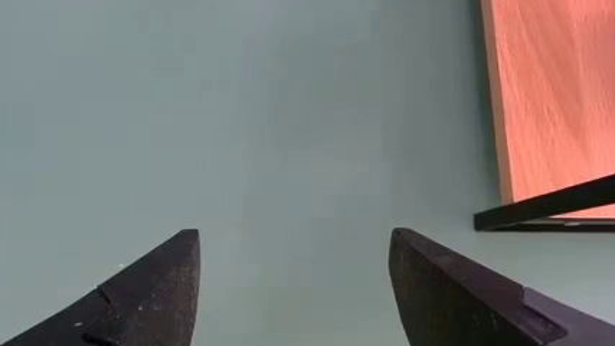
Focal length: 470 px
Query: Quick check: how far is the surface at column 9, row 100 from the surface at column 274, row 167? A rough figure will do.
Result: Approximately 18 centimetres
Query: I'm wondering how far the surface at column 189, row 242 is from the surface at column 553, row 293. A rough figure will do.
Result: Approximately 28 centimetres
Query: From this vantage point, how far off is the surface at column 189, row 242? A rough figure will do.
Result: Approximately 10 centimetres
Query: Compute the depth of the surface at column 553, row 293 in camera coordinates. A rough figure will do.
Result: Approximately 30 centimetres
